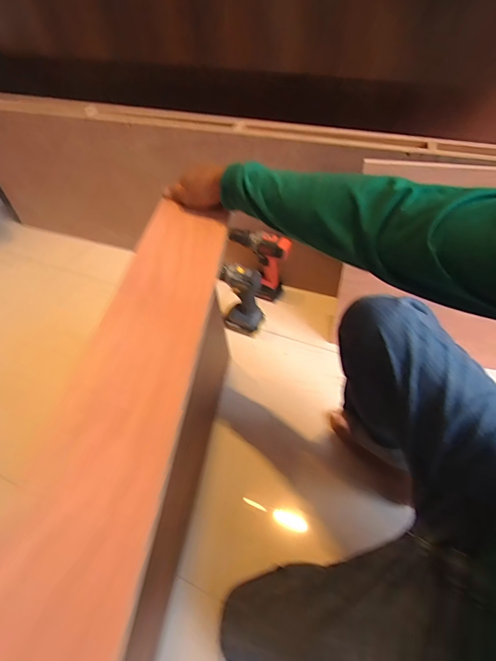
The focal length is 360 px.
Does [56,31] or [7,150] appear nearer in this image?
[56,31]

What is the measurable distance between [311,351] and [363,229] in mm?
661

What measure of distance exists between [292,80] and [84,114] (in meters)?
0.581

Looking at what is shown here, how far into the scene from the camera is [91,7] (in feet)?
2.880

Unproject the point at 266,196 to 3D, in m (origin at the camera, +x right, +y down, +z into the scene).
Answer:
(0.024, -0.176, 0.447)

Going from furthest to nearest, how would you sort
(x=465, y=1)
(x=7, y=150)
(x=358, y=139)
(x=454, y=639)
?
1. (x=7, y=150)
2. (x=358, y=139)
3. (x=465, y=1)
4. (x=454, y=639)

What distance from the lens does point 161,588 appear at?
67.8cm

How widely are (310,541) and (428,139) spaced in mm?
882

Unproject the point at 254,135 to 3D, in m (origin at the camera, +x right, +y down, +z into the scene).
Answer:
(0.015, -0.474, 0.815)

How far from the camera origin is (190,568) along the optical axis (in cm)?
71.5

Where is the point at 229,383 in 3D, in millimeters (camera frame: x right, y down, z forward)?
(-50, 132, 946)

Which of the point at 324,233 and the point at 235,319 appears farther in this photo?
the point at 235,319

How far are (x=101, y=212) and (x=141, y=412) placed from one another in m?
0.881

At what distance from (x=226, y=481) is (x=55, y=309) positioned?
80.6 cm

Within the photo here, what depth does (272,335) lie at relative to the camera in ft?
3.406

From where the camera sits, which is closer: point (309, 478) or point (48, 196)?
point (309, 478)

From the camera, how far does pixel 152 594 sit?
2.185 feet

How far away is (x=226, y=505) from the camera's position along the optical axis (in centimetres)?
78.9

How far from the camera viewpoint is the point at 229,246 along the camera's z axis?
1.033 metres

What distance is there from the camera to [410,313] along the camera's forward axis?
488 mm

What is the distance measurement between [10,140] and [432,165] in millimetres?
1232

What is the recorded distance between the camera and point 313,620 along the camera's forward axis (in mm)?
499

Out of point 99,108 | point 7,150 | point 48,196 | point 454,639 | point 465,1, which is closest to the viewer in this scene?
point 454,639
